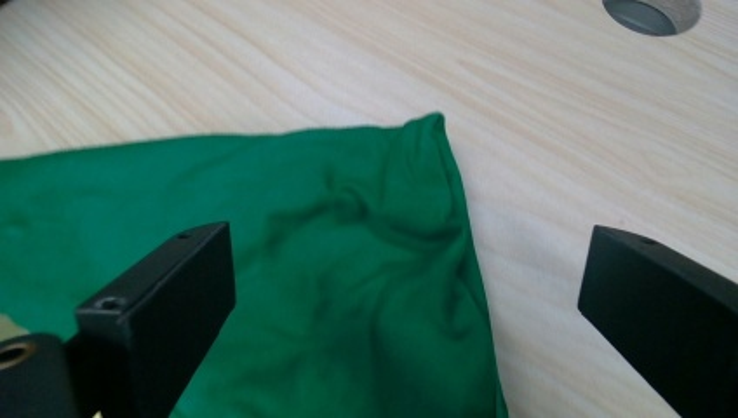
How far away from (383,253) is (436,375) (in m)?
0.05

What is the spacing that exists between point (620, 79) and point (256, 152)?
0.590ft

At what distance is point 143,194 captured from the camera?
6.69 inches

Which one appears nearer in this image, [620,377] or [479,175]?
[620,377]

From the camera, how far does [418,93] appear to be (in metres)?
0.19

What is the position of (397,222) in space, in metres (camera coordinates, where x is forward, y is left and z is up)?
(0.160, -0.012, -0.006)

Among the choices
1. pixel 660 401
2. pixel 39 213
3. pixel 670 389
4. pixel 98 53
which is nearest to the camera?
pixel 670 389

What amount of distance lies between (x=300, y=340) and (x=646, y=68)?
0.21 meters

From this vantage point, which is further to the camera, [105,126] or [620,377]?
[105,126]

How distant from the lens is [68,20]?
0.21 meters

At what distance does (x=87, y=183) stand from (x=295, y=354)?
0.12 m

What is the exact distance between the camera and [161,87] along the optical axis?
0.19 metres

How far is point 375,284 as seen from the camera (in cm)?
15.0

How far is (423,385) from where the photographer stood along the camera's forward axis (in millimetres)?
135

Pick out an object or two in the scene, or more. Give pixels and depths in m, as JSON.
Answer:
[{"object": "t-shirt", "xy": [331, 227], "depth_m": 0.160}]

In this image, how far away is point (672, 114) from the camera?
0.18 metres

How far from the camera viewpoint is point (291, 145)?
176 mm

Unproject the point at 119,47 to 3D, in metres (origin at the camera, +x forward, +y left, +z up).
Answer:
(0.205, 0.136, 0.088)
